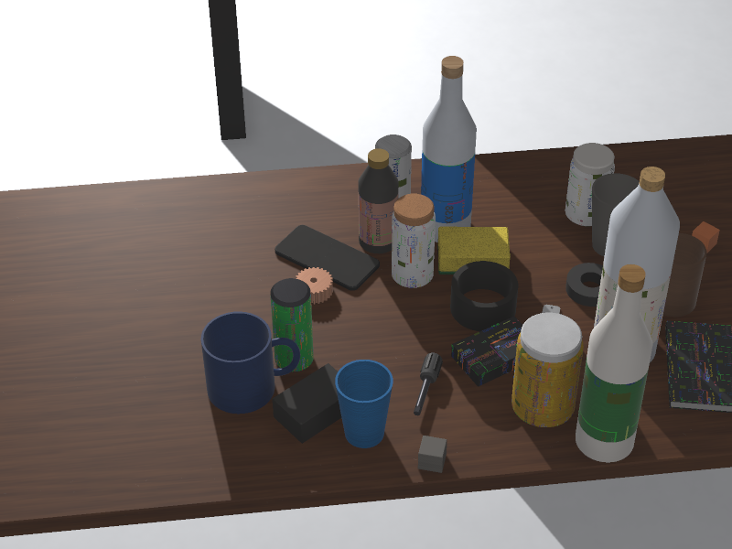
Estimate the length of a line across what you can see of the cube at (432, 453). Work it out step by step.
True size: about 4.3 cm
Endpoints: (429, 470), (435, 437)
Size in pixels = sqrt((435 - 429)^2 + (470 - 437)^2) = 34 px
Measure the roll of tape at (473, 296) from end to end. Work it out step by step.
True size: about 9.0 cm
Endpoints: (451, 296), (516, 296)
Size in pixels = 516 - 451 = 65 px
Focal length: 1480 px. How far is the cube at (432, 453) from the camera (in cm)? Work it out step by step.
Depth = focal length * true size / size in pixels = 1480 * 4.3 / 34 = 187.2 cm
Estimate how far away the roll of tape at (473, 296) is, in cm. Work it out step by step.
Depth = focal length * true size / size in pixels = 1480 * 9.0 / 65 = 204.9 cm
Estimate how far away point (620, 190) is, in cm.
215.5
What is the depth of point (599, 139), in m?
3.393
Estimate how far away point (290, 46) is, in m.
3.660
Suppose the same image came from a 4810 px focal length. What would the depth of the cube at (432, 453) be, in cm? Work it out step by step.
Depth = focal length * true size / size in pixels = 4810 * 4.3 / 34 = 608.3 cm
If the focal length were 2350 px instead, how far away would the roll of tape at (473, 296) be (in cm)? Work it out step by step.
Depth = focal length * true size / size in pixels = 2350 * 9.0 / 65 = 325.4 cm
